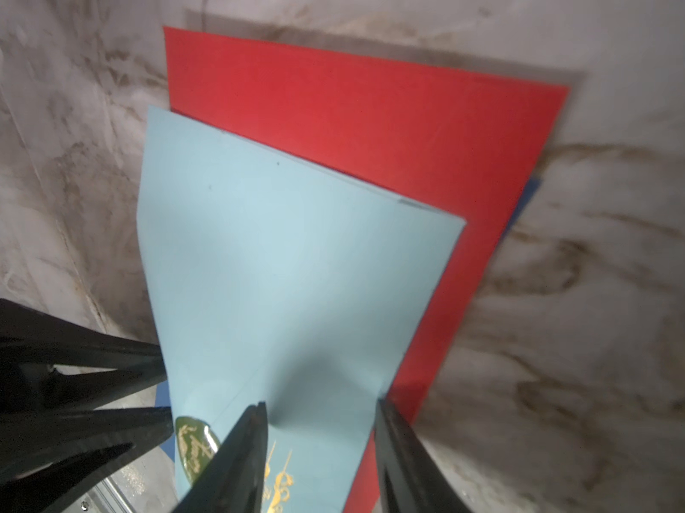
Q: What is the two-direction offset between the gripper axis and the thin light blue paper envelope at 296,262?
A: 0.8 cm left, then 4.4 cm up
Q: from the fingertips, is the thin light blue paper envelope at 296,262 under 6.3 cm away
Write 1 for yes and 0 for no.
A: 1
